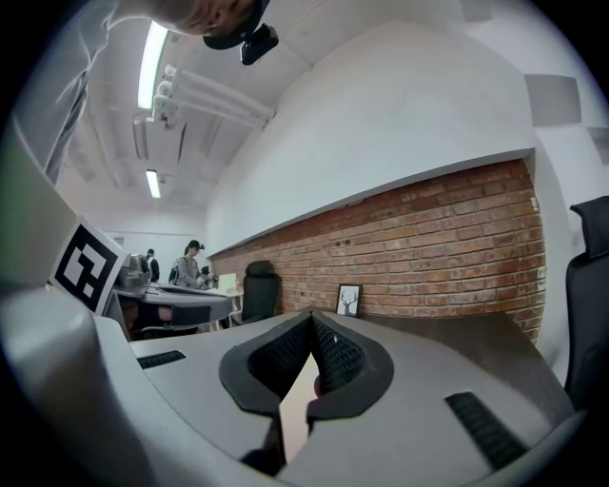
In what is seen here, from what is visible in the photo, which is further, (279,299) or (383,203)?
(279,299)

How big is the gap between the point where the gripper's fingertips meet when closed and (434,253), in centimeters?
72.0

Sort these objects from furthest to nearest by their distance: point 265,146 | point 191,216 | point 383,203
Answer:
point 191,216, point 265,146, point 383,203

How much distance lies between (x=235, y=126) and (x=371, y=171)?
7.314 ft

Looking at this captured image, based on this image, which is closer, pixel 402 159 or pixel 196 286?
pixel 402 159

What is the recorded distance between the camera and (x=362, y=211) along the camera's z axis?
31.49 inches

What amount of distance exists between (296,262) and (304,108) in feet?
4.333

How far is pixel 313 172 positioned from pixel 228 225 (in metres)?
1.771

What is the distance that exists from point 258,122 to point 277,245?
1489 mm

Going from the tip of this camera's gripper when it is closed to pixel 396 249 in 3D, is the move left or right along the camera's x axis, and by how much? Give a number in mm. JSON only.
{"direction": "right", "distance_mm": 438}

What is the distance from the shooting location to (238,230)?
174.9cm

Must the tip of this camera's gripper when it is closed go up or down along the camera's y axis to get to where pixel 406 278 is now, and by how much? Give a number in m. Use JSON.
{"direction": "down", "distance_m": 0.127}

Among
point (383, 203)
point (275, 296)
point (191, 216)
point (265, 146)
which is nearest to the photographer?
point (383, 203)

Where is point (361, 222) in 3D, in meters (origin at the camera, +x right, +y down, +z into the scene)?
(0.288, -0.116, 0.803)

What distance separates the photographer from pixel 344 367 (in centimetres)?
6.9

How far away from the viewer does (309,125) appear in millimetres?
910

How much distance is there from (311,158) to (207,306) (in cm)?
99.8

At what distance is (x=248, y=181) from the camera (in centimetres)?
159.7

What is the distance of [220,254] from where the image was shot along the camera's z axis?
3.002 m

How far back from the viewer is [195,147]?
5.975ft

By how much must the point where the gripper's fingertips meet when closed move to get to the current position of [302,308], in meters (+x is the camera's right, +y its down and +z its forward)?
(-0.071, 0.496, 1.007)

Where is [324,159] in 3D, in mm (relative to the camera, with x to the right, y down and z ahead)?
(77, -514, 814)

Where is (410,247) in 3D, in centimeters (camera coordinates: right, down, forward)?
(48.3, 2.8, 61.9)

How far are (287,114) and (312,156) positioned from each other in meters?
0.759

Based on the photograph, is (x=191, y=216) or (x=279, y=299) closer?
(x=279, y=299)

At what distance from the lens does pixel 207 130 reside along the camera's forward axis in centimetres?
157.6

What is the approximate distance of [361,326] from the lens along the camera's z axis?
0.613 meters
